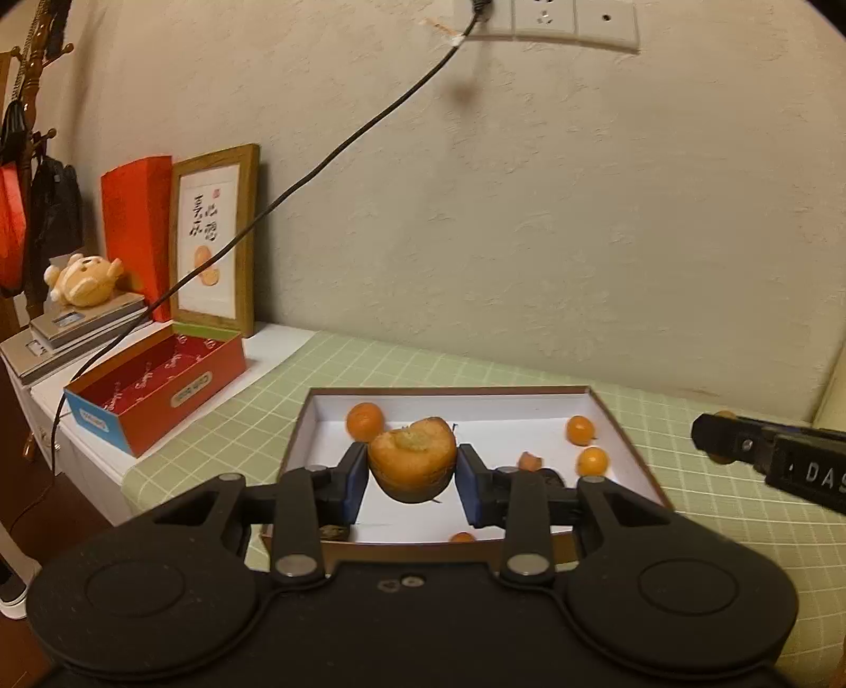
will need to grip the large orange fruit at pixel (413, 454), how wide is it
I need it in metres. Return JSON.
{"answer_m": 0.033}

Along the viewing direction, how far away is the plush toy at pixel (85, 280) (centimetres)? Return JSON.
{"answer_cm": 61.6}

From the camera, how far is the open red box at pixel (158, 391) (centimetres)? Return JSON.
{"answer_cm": 39.3}

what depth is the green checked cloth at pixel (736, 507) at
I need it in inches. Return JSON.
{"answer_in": 11.7}

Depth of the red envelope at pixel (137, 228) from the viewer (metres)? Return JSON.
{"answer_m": 0.666}

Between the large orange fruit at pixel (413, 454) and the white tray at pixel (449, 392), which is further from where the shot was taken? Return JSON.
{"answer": "white tray"}

